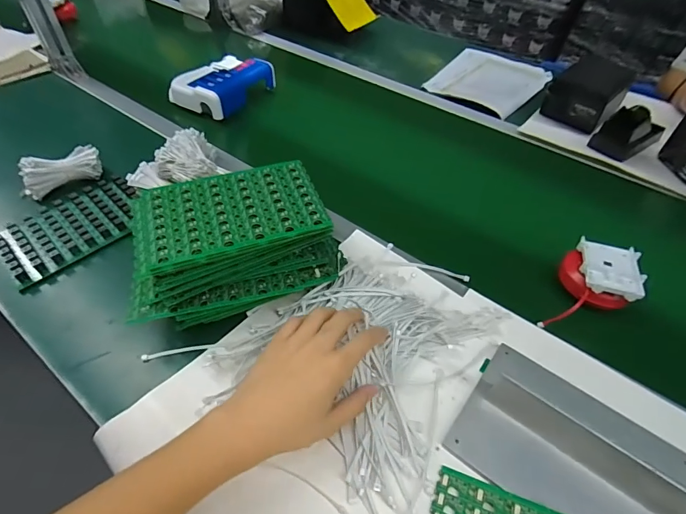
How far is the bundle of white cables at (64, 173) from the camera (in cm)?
60.2
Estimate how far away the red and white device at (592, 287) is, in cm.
48.8
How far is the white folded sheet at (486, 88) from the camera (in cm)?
96.0
